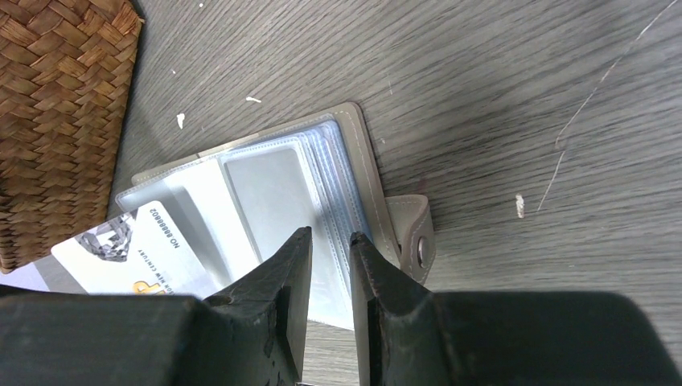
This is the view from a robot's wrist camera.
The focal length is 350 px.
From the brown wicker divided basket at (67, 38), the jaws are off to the right as seen in the photo.
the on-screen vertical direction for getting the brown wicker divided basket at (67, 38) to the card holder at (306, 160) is down
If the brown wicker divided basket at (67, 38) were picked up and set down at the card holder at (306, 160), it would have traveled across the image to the right.
